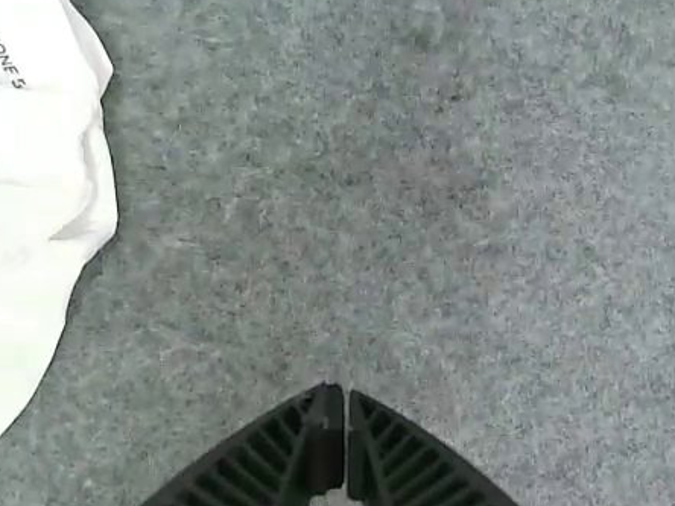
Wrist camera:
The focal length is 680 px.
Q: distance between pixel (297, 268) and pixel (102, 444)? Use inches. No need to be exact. Approx. 4 inches
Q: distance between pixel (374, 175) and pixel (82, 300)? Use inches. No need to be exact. Approx. 4 inches
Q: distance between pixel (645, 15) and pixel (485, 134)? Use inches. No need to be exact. Approx. 4 inches
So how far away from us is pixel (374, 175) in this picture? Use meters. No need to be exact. Approx. 0.26 meters
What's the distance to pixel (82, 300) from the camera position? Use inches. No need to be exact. Approx. 10 inches
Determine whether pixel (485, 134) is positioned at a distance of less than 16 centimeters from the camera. No
